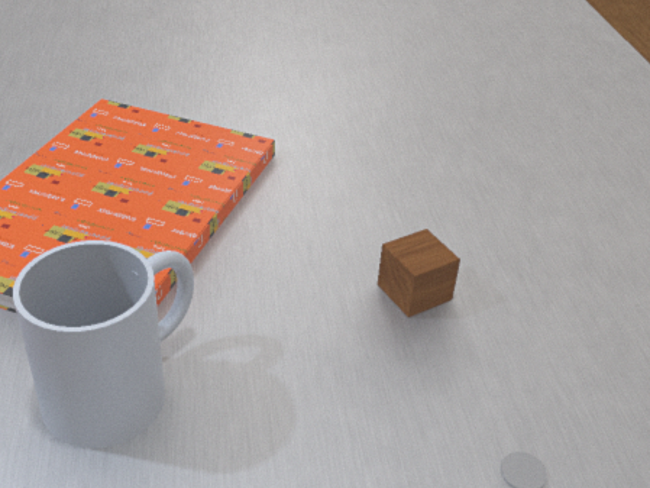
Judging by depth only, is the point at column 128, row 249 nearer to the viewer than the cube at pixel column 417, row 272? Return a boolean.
true

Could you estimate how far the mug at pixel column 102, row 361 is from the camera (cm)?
about 40.6cm

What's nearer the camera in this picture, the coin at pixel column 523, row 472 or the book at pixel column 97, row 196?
the coin

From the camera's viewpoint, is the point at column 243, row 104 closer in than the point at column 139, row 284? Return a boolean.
false

